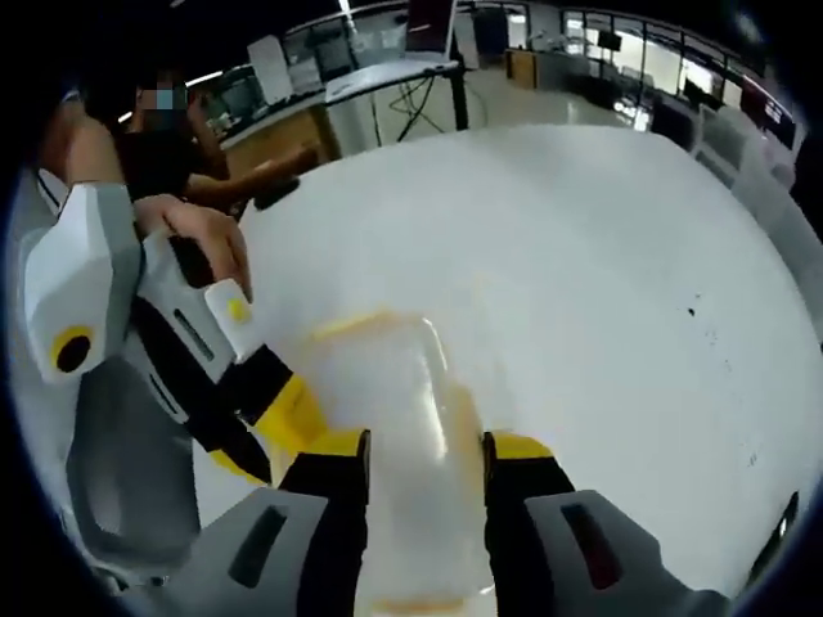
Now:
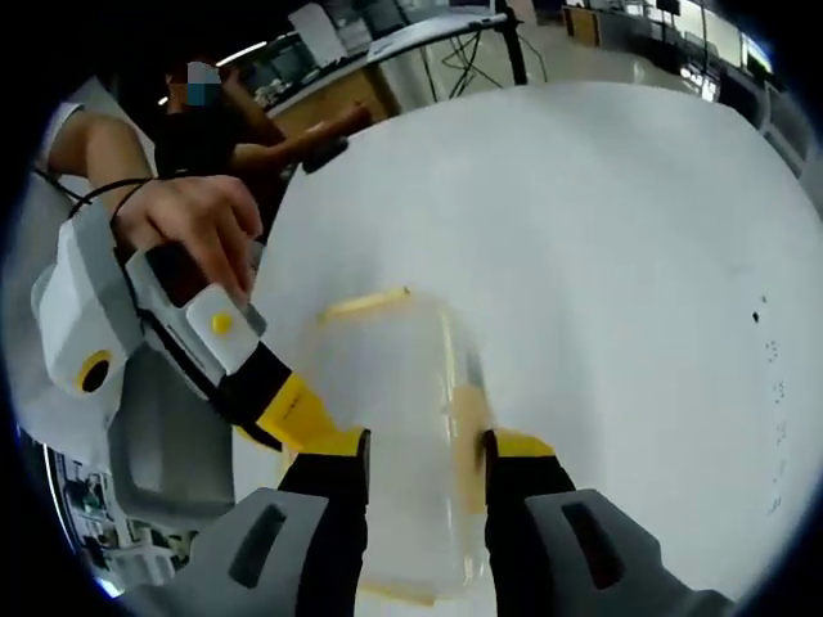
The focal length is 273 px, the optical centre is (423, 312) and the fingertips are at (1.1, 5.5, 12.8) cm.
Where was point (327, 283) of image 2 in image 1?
[291, 310]
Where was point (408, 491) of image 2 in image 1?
[406, 498]
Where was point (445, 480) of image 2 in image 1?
[444, 481]
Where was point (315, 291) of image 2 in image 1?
[279, 318]
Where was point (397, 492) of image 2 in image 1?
[395, 501]
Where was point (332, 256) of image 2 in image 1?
[295, 285]
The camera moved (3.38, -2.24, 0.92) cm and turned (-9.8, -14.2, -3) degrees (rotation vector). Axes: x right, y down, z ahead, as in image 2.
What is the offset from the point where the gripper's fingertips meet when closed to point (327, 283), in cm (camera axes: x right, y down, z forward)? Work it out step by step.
In image 1: (291, 310)
Lens distortion: too large to triangulate
Depth by eye ~ 28.3 cm
Right of the camera ~ -10.4 cm
Down from the camera ~ -3.2 cm
Offset = (right, down, depth) - fingertips = (-10.4, -3.2, 28.3) - (1.1, 5.5, 12.8) = (-11.5, -8.7, 15.5) cm
If I closed now, would that point be between the fingertips? no
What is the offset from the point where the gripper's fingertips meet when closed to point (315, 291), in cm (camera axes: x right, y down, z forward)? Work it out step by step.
In image 1: (279, 318)
Lens distortion: too large to triangulate
Depth by eye ~ 28.4 cm
Right of the camera ~ -11.8 cm
Down from the camera ~ -2.4 cm
Offset = (right, down, depth) - fingertips = (-11.8, -2.4, 28.4) - (1.1, 5.5, 12.8) = (-12.9, -7.9, 15.6) cm
If I closed now, would that point be between the fingertips? no
